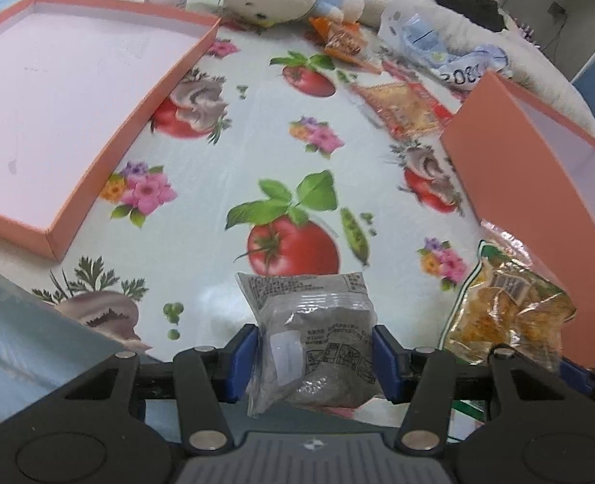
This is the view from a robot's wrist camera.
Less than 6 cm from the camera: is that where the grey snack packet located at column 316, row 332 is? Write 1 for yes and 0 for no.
0
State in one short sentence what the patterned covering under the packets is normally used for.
It is normally used to cover and protect a table.
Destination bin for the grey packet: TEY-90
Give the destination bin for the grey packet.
Bin TEY-90
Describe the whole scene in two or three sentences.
A black gripper with blue pads holds a silvery-grey packet over a table covering printed with vegetables and flowers. Pinkish-orange open boxes or lids stand on the left and right, and several other packets lie towards the right side. Part of a plush toy and some white fabric can be seen at the top.
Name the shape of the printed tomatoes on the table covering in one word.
Round
